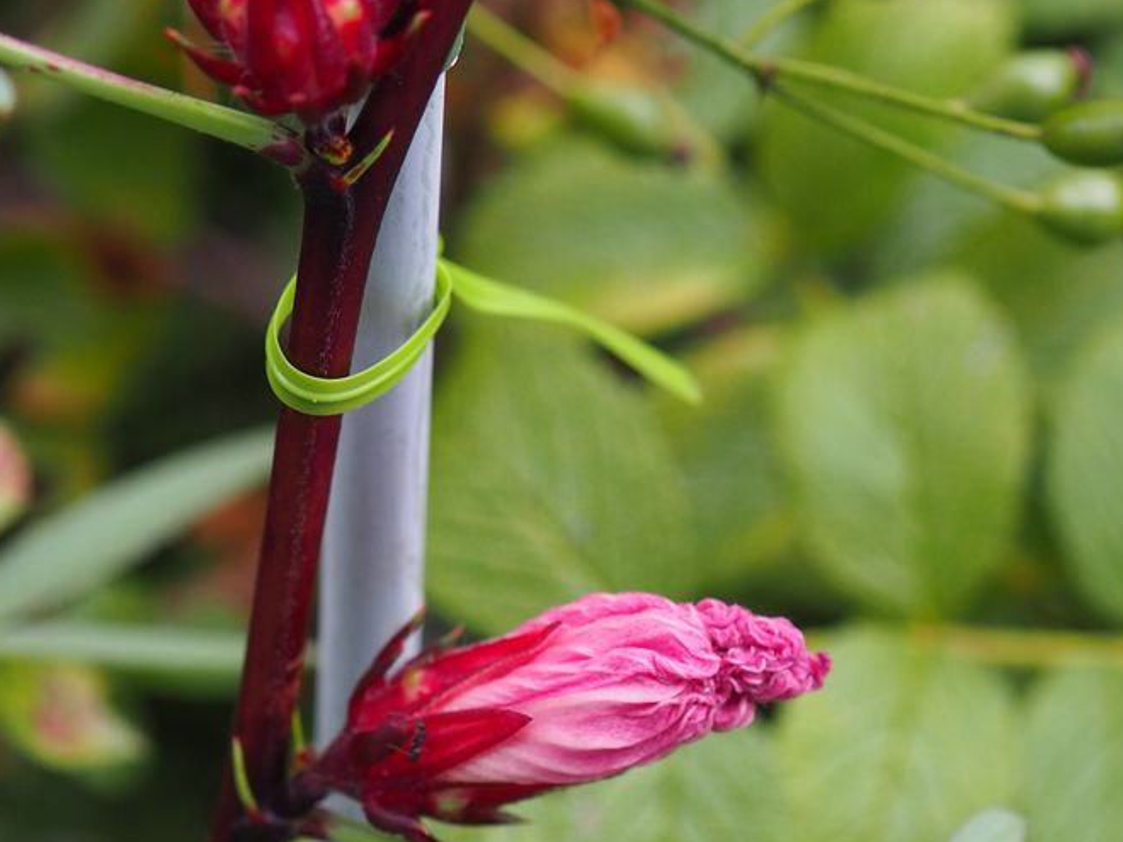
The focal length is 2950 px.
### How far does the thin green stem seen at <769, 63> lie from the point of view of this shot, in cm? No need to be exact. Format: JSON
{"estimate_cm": 36}

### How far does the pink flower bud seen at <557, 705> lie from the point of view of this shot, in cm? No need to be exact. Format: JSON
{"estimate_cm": 30}

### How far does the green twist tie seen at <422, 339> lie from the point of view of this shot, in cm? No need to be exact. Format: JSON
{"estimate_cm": 29}

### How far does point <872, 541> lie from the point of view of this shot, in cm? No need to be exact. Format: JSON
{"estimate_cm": 49}

